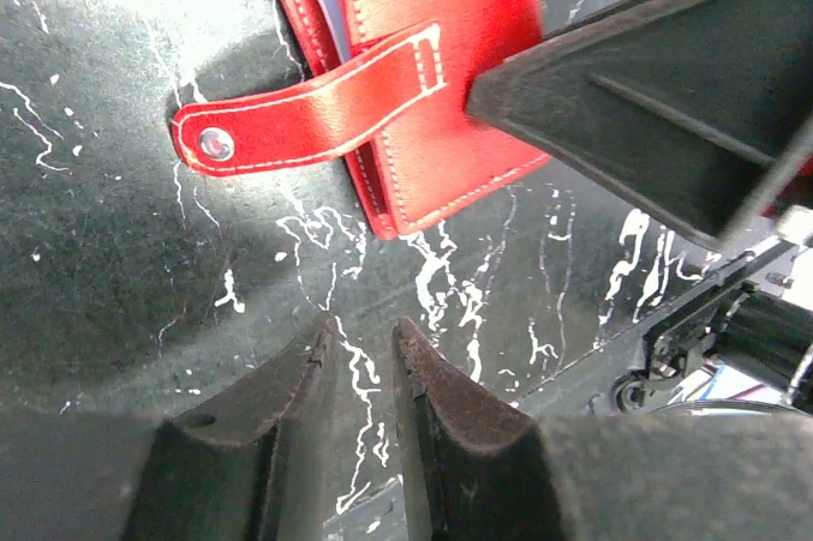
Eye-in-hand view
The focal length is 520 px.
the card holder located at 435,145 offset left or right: Right by 2.3 centimetres.
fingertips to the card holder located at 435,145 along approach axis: 4.8 centimetres.
